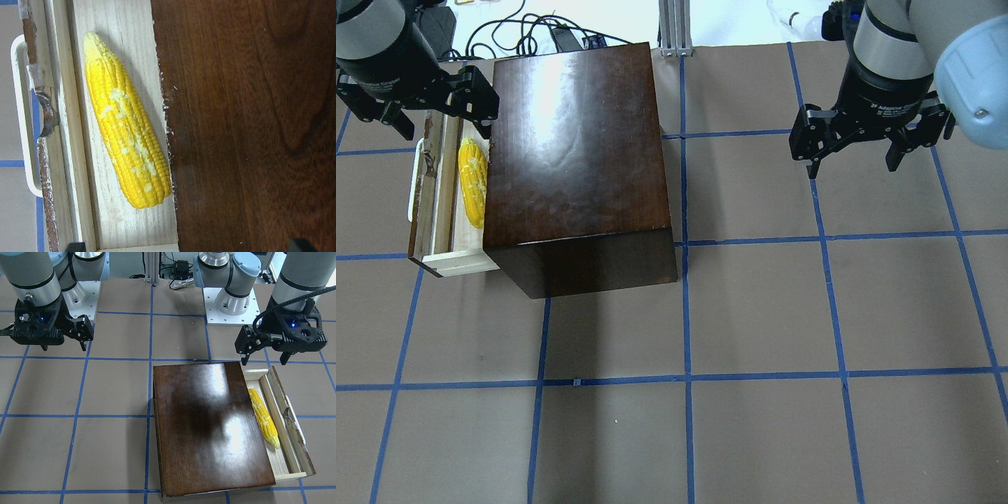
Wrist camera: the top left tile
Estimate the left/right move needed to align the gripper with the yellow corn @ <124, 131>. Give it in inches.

left 1.8 in

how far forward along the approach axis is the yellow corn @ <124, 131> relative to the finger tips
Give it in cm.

~16.6 cm

